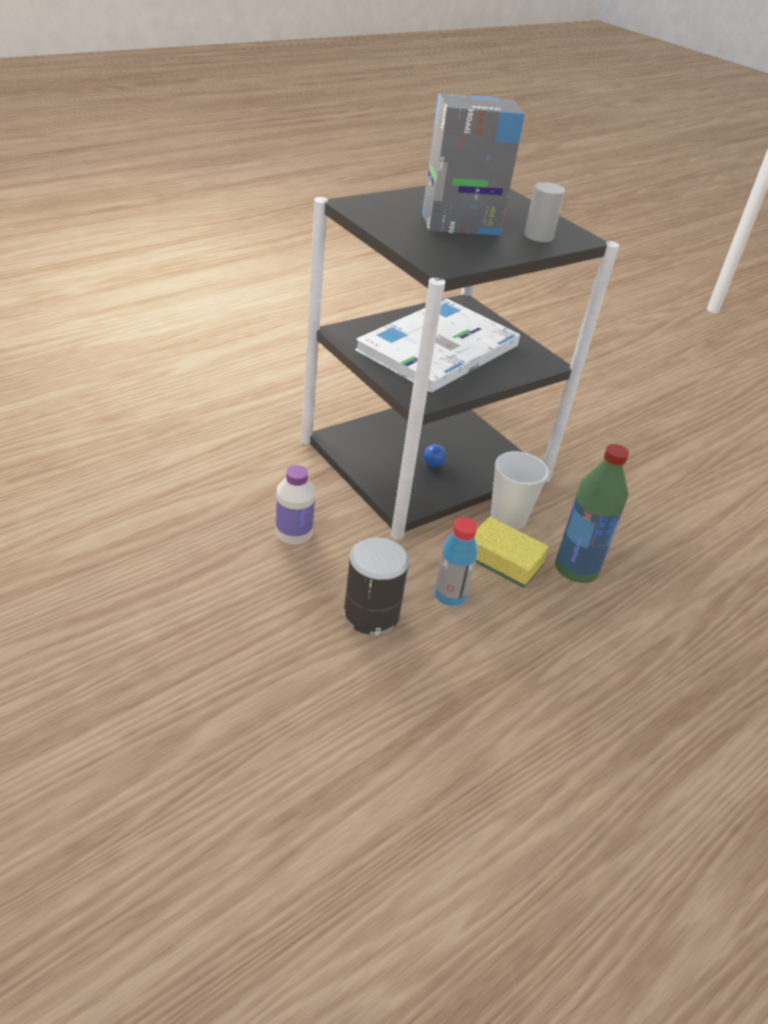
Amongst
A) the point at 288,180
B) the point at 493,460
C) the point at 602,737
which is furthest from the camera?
the point at 288,180

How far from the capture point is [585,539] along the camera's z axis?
1.18 meters

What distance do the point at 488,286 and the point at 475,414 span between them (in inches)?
21.98

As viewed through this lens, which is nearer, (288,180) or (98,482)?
(98,482)

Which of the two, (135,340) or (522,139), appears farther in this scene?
(522,139)

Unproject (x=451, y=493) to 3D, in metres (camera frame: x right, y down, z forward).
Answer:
(0.104, -0.029, 1.324)

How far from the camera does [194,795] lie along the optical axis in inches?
35.84

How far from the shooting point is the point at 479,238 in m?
1.11

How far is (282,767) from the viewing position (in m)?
0.95

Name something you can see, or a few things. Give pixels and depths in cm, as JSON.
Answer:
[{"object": "sponge", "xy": [509, 552], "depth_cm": 120.3}, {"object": "cup", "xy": [515, 494], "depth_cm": 124.2}]

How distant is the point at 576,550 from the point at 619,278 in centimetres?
109.2

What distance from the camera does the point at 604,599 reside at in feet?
3.95

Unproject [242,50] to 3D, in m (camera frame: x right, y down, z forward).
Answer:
(-0.544, -1.774, 3.303)

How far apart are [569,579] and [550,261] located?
17.29 inches

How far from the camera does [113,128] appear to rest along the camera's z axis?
8.109 feet

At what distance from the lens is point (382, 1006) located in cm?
77.3

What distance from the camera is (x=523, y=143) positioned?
2.78 meters

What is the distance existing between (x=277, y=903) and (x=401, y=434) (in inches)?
31.32
